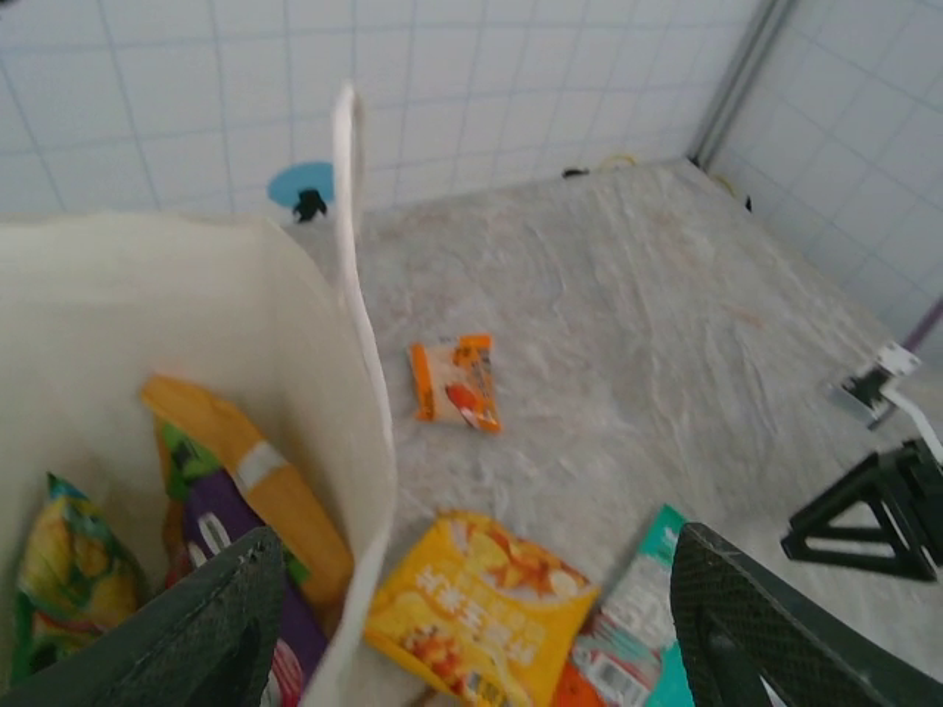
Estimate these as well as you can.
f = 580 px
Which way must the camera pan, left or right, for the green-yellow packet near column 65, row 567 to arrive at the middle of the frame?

left

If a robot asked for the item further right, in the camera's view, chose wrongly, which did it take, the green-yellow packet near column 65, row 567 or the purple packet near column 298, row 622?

the green-yellow packet

